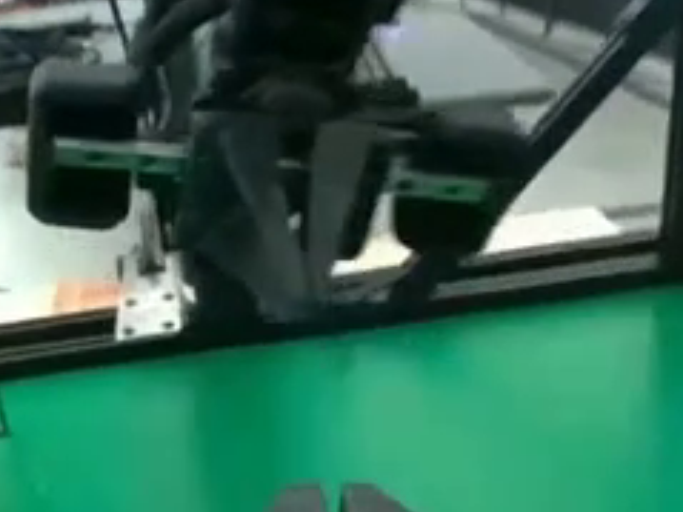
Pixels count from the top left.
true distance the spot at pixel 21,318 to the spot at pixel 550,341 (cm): 42.0
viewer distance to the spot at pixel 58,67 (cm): 33.7
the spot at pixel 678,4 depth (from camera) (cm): 66.5
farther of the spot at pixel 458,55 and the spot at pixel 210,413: spot at pixel 458,55
